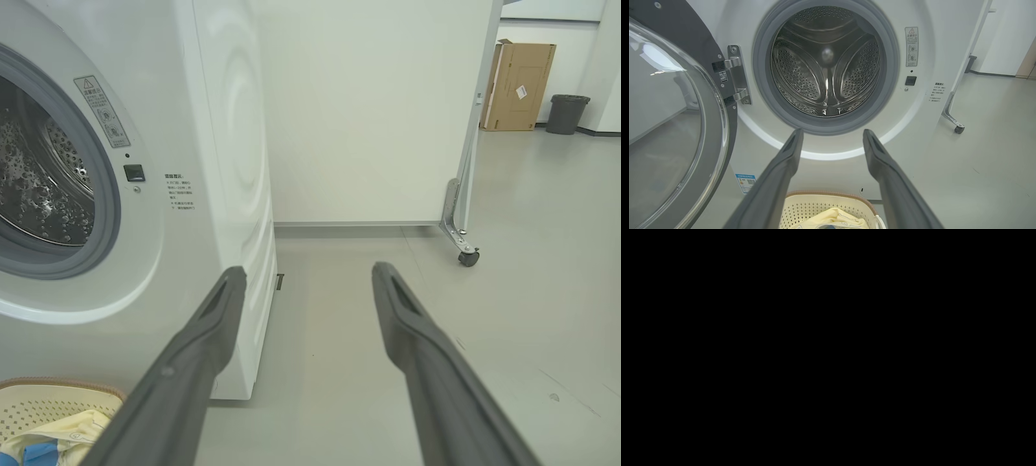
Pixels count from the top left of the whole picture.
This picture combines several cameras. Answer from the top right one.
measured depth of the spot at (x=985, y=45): 258 centimeters
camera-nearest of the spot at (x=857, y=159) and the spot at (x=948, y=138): the spot at (x=857, y=159)
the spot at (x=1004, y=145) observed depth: 89 centimeters
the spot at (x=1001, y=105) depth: 143 centimeters
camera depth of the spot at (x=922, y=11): 28 centimeters
